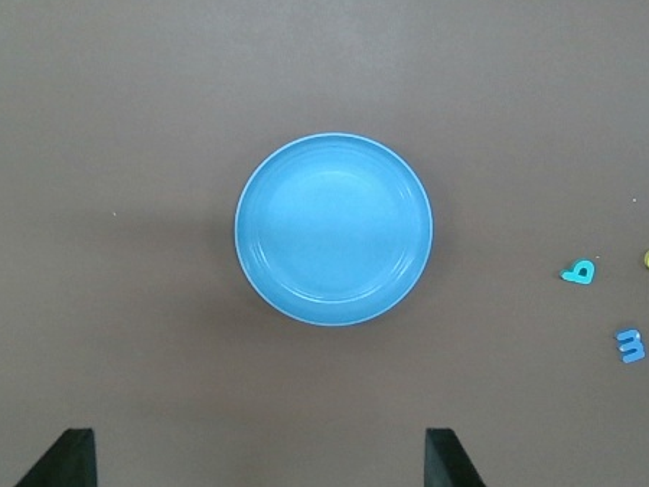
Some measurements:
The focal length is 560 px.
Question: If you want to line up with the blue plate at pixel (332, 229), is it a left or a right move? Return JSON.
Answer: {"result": "right"}

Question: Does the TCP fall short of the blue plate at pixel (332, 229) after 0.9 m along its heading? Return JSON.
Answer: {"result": false}

